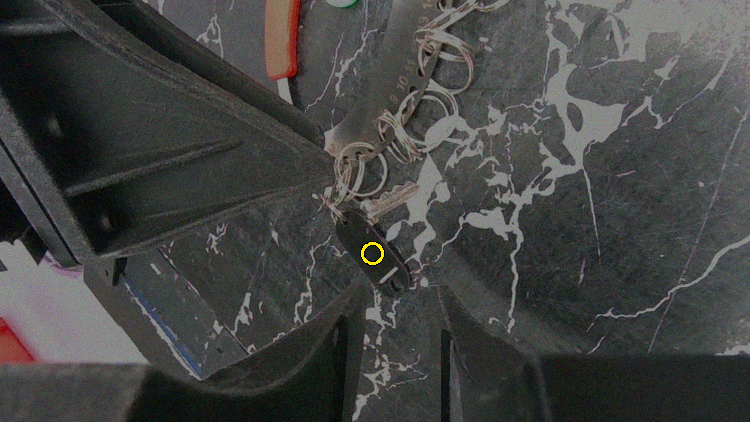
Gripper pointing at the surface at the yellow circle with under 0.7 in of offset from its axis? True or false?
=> False
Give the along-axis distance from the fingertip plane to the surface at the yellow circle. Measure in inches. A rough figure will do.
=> 2 in
